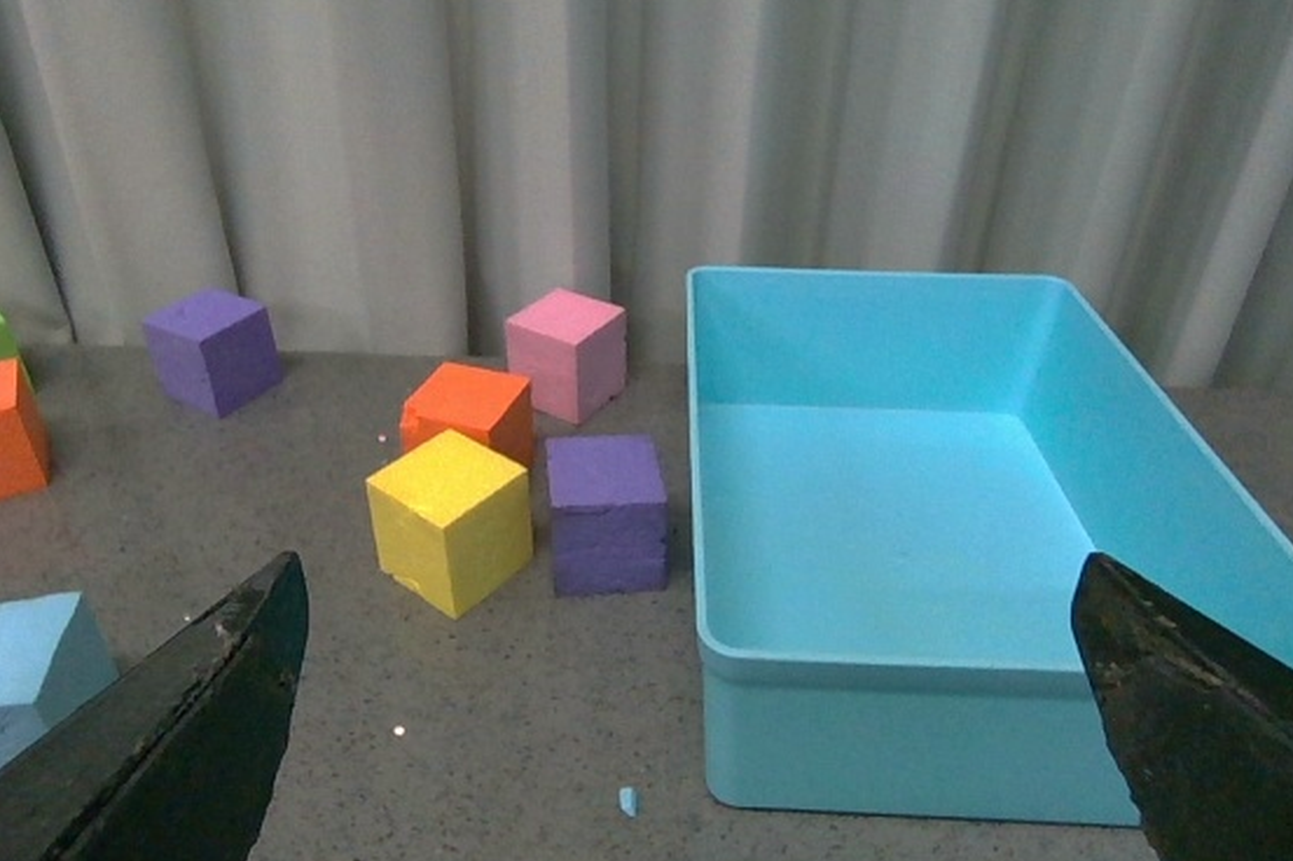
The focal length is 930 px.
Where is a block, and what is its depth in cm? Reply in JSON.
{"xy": [450, 508], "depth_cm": 44.7}
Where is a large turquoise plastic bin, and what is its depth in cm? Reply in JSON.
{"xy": [917, 445], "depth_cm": 59.8}
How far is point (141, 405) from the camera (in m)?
0.652
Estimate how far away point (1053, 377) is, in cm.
58.0
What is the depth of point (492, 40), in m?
0.623
